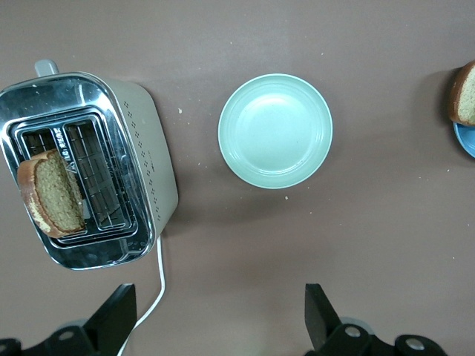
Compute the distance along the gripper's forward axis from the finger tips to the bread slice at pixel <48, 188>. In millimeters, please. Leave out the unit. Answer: 175
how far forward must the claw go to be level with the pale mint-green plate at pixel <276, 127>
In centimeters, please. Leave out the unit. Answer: 36.5
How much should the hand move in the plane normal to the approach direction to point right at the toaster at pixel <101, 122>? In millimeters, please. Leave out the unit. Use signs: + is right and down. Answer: [-153, -116]
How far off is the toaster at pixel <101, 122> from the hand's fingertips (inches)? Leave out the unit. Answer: 10.5
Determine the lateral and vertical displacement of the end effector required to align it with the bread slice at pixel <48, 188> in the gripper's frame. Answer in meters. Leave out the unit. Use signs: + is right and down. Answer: [-0.215, -0.038]
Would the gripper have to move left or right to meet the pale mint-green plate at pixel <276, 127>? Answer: right
